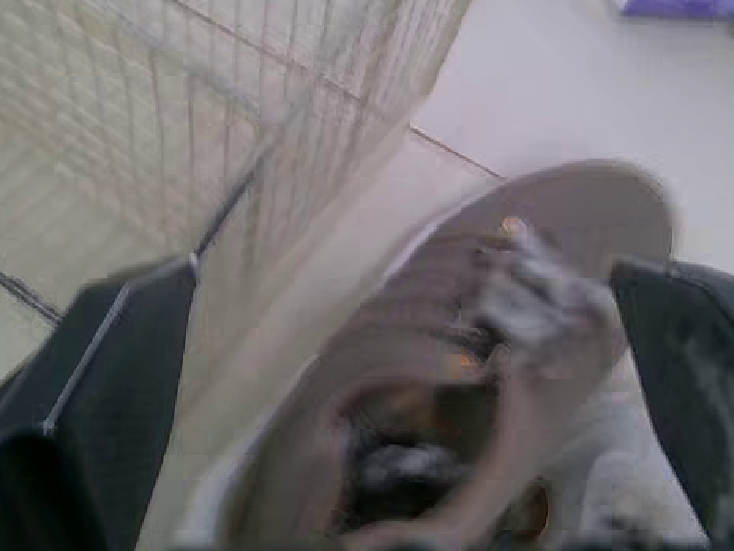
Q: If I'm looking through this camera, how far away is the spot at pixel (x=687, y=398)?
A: The spot at pixel (x=687, y=398) sits about 0.079 m away.
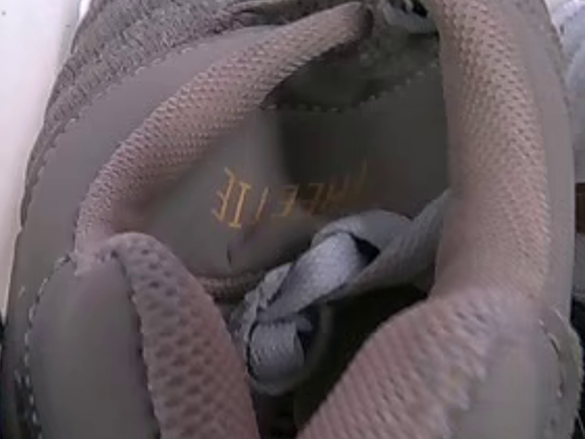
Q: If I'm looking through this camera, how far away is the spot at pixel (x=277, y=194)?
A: The spot at pixel (x=277, y=194) sits about 0.098 m away.
